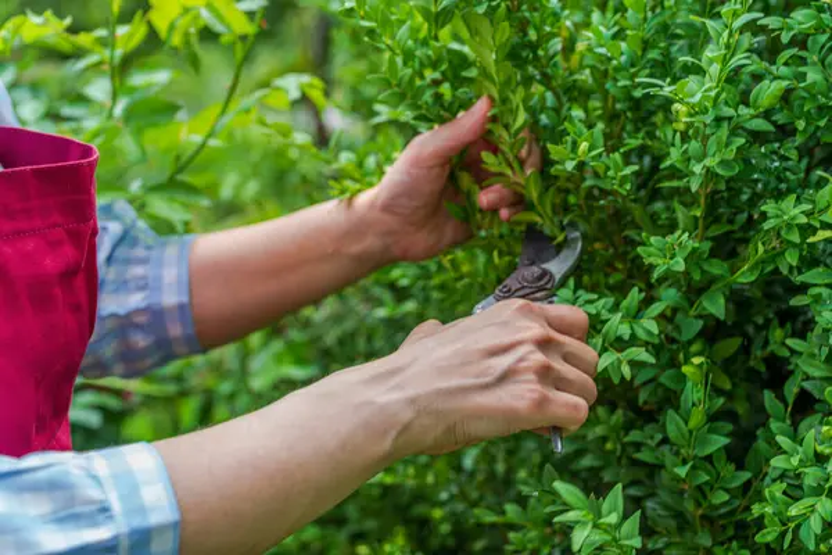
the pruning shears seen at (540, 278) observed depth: 1001 mm
